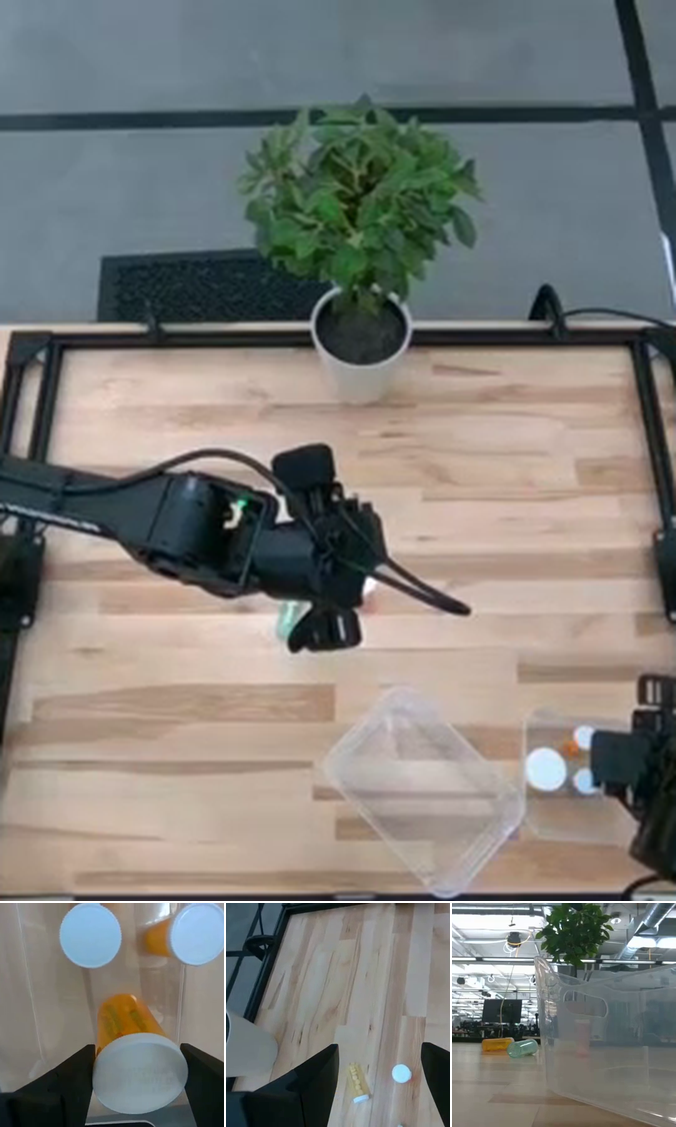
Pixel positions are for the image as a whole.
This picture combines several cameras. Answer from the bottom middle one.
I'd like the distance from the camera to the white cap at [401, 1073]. 28.2 centimeters.
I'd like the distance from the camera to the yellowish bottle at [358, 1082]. 36.4 centimeters.
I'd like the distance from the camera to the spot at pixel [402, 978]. 40.0 centimeters.
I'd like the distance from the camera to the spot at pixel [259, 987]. 54.4 centimeters.
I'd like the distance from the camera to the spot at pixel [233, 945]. 227.9 centimeters.
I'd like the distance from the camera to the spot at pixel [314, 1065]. 8.0 centimeters.
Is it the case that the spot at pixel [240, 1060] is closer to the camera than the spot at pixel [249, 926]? Yes.
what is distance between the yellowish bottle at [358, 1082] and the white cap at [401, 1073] 10.6 centimeters.
